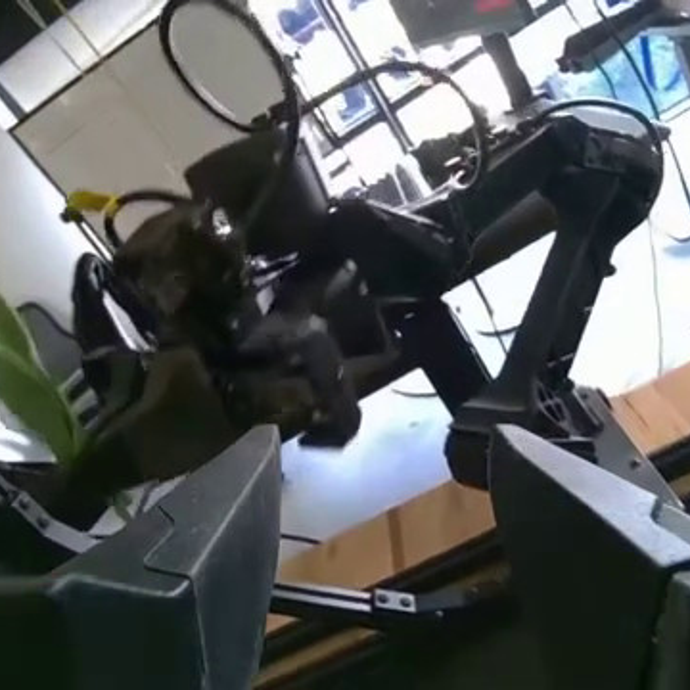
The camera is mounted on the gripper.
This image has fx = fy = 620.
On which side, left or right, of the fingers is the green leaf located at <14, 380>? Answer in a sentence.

To grasp the green leaf located at <14, 380>, the jaws have to slide left.

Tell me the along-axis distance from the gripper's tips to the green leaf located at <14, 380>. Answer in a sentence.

Measured along the approach axis, the fingertips are short of the green leaf located at <14, 380> by 12.9 cm.

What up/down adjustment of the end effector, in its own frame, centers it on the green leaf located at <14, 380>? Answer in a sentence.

The up/down offset of the green leaf located at <14, 380> from the tool axis, in the end effector's frame, is 4.3 cm down.

